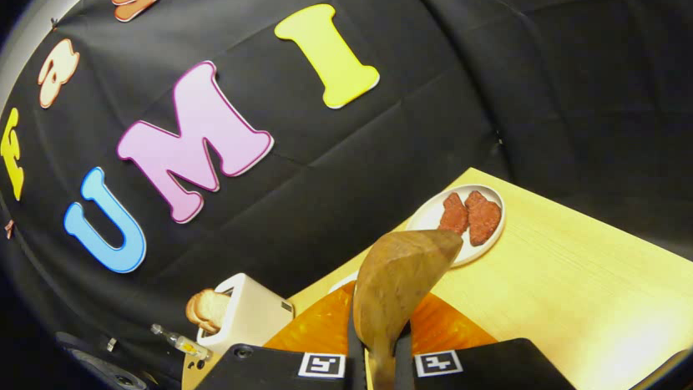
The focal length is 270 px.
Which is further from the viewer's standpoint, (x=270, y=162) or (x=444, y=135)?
(x=444, y=135)

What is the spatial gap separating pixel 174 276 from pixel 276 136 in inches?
22.08

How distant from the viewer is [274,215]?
0.662m

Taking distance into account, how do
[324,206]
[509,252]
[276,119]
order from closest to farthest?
1. [509,252]
2. [276,119]
3. [324,206]

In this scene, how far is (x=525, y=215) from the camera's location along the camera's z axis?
0.366 m

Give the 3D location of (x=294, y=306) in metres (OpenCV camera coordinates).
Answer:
(-0.129, 0.304, 0.581)

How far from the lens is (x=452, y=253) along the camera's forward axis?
88 millimetres

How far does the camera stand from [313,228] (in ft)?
2.280

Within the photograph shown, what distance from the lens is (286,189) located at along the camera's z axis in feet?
2.142

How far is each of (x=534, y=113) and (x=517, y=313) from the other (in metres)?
0.680

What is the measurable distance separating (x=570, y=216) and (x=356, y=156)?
510 mm

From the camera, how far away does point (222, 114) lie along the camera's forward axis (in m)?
0.569

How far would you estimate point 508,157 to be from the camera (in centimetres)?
81.2

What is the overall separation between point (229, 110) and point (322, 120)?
0.772 feet

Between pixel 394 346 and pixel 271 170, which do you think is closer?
pixel 394 346

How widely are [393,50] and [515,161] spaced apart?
1.954 feet

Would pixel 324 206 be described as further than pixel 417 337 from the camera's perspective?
Yes

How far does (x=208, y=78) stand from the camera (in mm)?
535

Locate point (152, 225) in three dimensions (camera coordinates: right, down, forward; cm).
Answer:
(-53.5, 11.3, 59.0)

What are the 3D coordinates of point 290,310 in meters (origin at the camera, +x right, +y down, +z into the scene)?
(-0.132, 0.302, 0.556)

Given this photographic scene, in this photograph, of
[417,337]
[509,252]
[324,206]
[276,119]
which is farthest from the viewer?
[324,206]

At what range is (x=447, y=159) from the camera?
738 millimetres

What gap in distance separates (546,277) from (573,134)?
2.009ft
